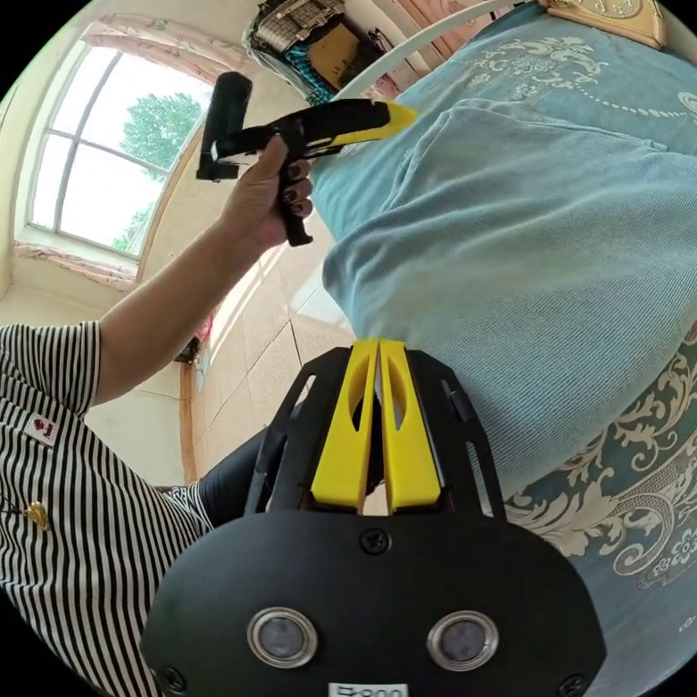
point 214,414 distance from viewpoint ... 2.6 m
distance to point 233,336 minus distance to point 299,262 ... 0.7 m
measured depth of point 277,311 ... 1.9 m
point 275,352 distance to camera ... 1.8 m
point 269,396 camera range ... 1.8 m
